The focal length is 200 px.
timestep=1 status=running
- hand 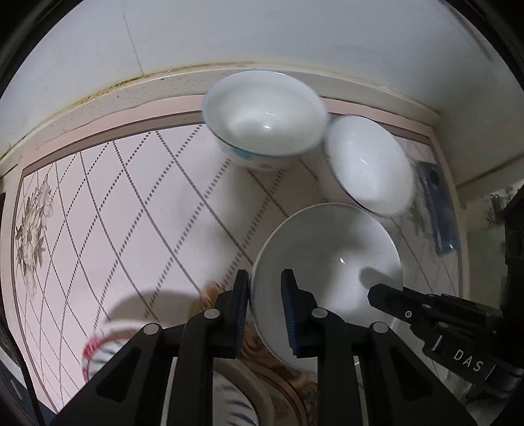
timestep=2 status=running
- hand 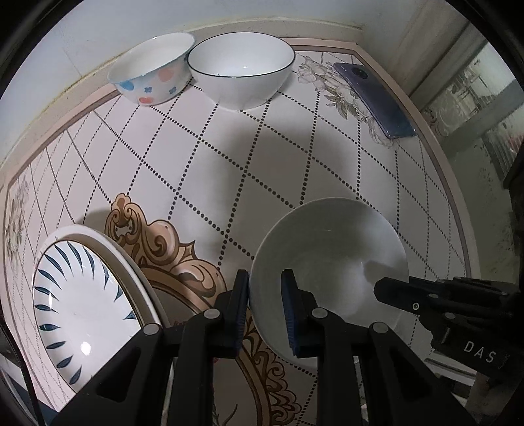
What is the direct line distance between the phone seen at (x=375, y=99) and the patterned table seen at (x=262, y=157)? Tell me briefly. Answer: Somewhere around 0.202 metres.
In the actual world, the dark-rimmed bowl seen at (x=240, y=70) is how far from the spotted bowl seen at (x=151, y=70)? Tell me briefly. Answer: About 0.128 metres.
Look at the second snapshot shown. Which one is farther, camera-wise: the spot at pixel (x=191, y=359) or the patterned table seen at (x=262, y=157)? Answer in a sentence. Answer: That's the patterned table seen at (x=262, y=157).
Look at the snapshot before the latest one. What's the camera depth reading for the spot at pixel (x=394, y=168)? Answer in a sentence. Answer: Its depth is about 0.192 metres.
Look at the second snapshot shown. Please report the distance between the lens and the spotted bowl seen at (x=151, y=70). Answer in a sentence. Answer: I'd say 0.132 metres.
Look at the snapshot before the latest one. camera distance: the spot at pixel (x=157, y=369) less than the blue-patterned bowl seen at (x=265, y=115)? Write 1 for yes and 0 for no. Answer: 1
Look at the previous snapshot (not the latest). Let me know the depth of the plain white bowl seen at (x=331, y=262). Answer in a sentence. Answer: Its depth is about 0.145 metres.
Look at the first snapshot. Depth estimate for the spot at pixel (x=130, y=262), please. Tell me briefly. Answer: Roughly 0.177 metres.
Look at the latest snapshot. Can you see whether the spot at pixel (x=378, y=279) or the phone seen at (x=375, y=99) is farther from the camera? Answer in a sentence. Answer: The phone seen at (x=375, y=99) is further away.
